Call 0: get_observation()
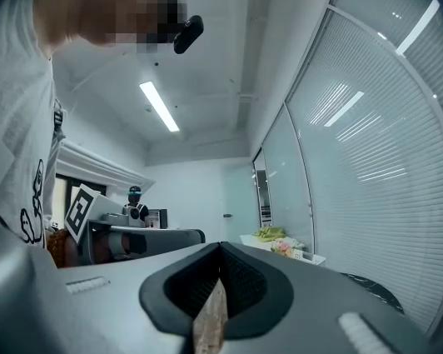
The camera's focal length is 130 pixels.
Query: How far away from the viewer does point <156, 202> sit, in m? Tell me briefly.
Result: 3.29 m or so.
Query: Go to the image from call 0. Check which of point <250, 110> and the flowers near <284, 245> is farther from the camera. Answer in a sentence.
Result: The more distant is point <250, 110>.
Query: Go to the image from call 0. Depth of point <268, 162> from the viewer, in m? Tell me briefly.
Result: Close to 2.15 m.
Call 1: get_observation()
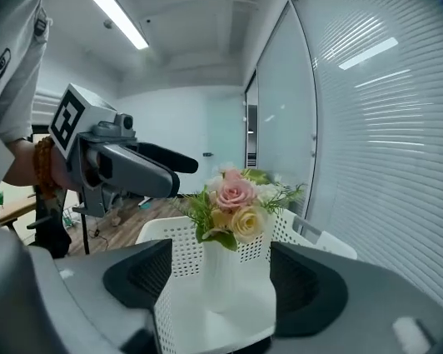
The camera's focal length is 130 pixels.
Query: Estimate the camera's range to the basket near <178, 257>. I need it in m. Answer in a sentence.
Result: I'd estimate 0.30 m.
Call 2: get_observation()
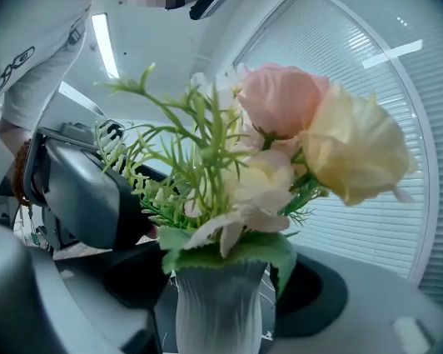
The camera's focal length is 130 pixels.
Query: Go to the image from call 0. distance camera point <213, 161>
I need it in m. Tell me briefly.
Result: About 3.45 m from the camera.
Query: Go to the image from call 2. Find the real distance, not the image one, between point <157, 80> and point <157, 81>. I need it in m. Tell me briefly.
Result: Best guess: 0.03 m.
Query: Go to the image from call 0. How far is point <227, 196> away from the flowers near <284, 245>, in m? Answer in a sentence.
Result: They're about 2.69 m apart.
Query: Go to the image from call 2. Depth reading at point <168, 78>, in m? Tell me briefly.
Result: About 2.35 m.
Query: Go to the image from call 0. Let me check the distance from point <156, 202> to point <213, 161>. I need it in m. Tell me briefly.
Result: 2.00 m or so.
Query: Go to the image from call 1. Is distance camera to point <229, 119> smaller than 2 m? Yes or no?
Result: No.
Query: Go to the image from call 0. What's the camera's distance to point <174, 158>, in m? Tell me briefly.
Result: Roughly 3.55 m from the viewpoint.
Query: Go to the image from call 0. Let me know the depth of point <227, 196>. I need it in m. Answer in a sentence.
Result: The camera is 3.22 m from point <227, 196>.
